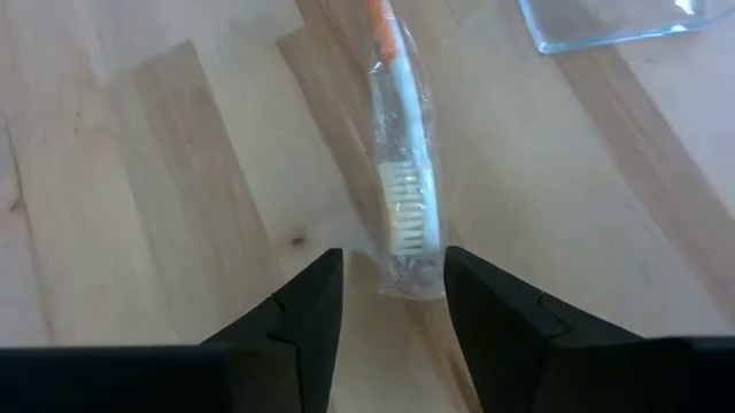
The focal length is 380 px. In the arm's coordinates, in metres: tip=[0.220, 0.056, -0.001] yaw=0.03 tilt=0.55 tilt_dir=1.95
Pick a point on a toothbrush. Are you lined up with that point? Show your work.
Toothbrush: at (407, 176)
Where the gripper would land: (404, 267)
Offset right in the image ≈ 0.001 m
Offset up in the image ≈ 0.028 m
Image right, in the arm's axes = (cos(yaw), sin(yaw)) = (cos(0.03), sin(0.03)) = (1.000, 0.030)
Image up, in the arm's axes = (-sin(yaw), cos(yaw)) = (-0.030, 1.000)
Move = offset right × image right + offset up × image up = 0.001 × (1.000, 0.030) + 0.028 × (-0.030, 1.000) = (0.000, 0.028) m
Target = tip + move = (0.220, 0.056) + (0.000, 0.028) = (0.220, 0.084) m
Length of the move = √(0.000² + 0.028²) = 0.028 m
Lined up (within 0.02 m)? 0.028 ≥ 0.02, so no
